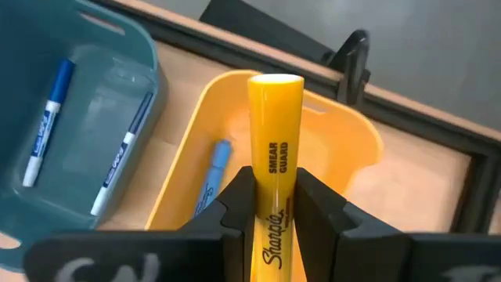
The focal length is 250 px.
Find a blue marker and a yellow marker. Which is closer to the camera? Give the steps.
Blue marker: pixel (61, 83), depth: about 26.2 cm
Yellow marker: pixel (275, 89), depth: about 7.7 cm
Depths: 7.7 < 26.2
Closer: yellow marker
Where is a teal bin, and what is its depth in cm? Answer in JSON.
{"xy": [52, 30], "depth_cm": 24.0}
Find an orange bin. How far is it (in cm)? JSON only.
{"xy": [340, 139], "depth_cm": 23.2}
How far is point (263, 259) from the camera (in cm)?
9.8
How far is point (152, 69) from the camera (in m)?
0.265
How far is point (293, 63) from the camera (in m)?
0.259
